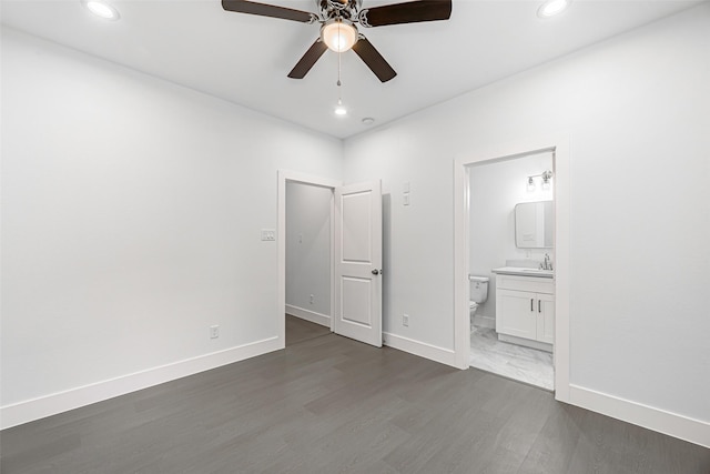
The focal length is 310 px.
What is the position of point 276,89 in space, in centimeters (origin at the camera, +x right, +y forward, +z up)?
(-75, 294, 142)

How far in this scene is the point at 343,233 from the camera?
4.08 meters

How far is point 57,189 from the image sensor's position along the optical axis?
226cm

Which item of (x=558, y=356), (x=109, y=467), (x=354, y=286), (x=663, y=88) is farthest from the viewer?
(x=354, y=286)

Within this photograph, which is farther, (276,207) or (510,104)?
(276,207)

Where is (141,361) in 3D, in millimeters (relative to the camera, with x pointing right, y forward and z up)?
(-1821, 2609, -1059)

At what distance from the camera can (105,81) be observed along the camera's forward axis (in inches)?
97.7

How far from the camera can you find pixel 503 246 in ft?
14.4

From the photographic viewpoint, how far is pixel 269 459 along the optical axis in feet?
5.82

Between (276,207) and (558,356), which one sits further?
(276,207)

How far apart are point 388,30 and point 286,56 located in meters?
0.83

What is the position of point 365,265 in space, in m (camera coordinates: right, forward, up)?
(0.13, 3.76, -0.35)

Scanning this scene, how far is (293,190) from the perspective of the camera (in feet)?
17.3

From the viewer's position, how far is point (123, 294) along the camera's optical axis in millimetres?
2533

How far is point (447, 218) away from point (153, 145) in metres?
2.83

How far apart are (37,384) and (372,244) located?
3035 mm

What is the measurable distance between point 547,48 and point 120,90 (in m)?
3.43

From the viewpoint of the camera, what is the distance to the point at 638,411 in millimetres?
2086

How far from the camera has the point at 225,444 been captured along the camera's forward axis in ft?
6.23

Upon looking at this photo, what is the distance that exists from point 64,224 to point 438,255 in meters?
3.19

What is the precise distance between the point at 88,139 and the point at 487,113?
11.1 feet

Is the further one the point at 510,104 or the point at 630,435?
the point at 510,104

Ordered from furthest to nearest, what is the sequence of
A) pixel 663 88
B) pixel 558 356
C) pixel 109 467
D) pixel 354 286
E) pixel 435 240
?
pixel 354 286 → pixel 435 240 → pixel 558 356 → pixel 663 88 → pixel 109 467
